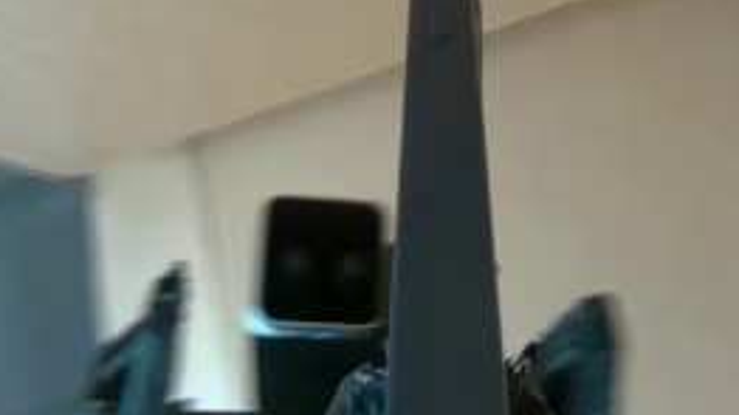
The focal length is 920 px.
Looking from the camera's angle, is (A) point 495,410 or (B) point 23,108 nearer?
(A) point 495,410

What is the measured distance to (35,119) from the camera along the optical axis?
34.12 inches

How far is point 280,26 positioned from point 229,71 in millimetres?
92

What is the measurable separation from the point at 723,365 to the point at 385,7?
46.6cm

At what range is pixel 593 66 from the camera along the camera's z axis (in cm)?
93.9

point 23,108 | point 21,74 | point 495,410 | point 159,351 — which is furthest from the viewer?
point 23,108

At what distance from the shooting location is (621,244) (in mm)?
910

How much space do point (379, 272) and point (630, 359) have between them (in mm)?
659

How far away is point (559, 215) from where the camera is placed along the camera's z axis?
931mm

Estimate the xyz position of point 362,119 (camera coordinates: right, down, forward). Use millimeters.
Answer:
(-5, -99, 1022)

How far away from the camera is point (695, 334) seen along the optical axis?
878 millimetres

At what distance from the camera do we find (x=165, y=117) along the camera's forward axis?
0.93m

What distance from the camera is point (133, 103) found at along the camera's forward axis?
88.2cm

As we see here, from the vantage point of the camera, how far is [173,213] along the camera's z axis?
1086 mm

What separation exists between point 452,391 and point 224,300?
1002 mm

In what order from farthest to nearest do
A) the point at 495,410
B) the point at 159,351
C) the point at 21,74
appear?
the point at 21,74, the point at 159,351, the point at 495,410

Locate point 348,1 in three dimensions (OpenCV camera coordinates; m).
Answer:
(-0.017, -0.178, 0.780)

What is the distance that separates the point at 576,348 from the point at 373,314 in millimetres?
80

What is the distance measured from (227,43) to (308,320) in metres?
0.55

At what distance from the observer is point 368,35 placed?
33.65 inches

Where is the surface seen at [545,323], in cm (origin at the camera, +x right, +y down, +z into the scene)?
(17.8, 11.4, 92.3)
